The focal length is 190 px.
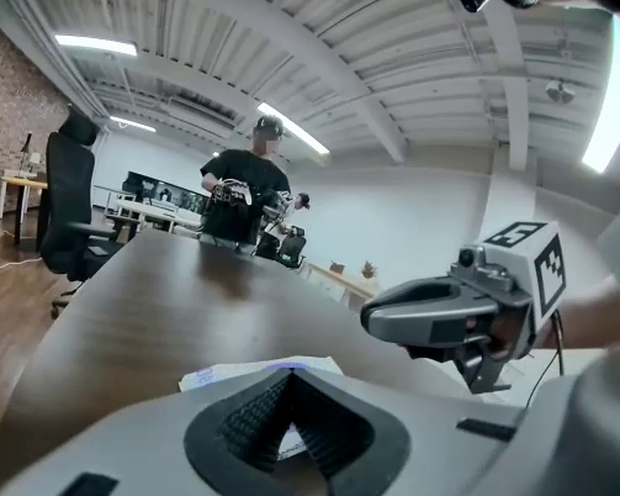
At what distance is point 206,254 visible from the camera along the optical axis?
67.2 cm

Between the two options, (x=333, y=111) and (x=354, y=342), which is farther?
(x=333, y=111)

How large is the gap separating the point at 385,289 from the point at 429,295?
261.7 centimetres

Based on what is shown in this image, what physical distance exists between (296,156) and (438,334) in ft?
16.367

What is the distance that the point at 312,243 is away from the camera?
3.835 meters

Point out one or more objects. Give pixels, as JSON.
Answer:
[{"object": "pack", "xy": [223, 375]}]

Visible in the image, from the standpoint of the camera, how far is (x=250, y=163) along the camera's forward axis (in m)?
1.038

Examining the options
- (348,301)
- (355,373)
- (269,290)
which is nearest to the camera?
(355,373)

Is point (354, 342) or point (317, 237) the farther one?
point (317, 237)

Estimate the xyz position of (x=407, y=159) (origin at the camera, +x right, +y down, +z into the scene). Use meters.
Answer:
(1.505, -1.380, 2.681)

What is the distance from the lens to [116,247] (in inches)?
32.84

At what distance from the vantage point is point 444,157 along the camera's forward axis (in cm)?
228.4

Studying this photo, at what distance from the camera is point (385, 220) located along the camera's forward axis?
281.4cm

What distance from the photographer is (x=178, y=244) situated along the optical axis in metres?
0.637

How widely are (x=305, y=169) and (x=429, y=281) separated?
4752 mm

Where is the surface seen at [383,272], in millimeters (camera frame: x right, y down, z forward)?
(1079, 331, 2637)

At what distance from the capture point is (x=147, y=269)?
335 mm

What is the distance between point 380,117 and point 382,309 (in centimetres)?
277.1
